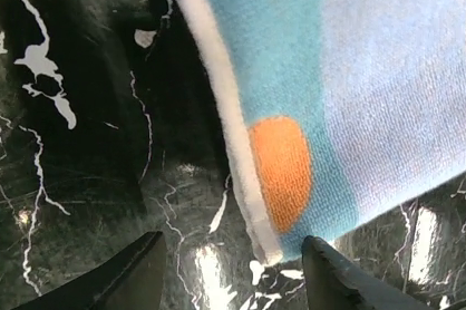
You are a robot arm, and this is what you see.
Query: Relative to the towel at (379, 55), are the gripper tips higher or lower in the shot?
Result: Lower
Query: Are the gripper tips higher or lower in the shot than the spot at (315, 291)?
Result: Higher
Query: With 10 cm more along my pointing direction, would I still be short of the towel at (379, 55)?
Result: No
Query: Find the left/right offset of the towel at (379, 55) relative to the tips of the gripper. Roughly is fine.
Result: Right 2 in
